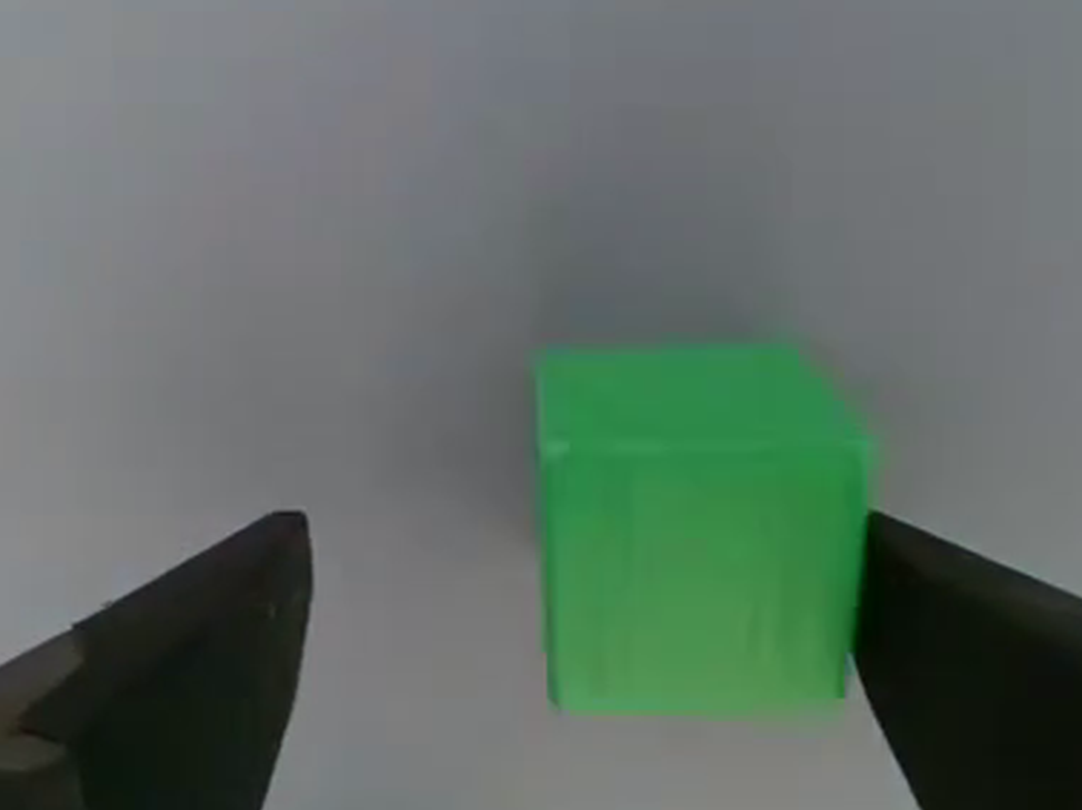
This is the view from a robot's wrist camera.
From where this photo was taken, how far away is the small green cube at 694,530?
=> The depth is 3.5 in.
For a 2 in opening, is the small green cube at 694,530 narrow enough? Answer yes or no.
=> yes
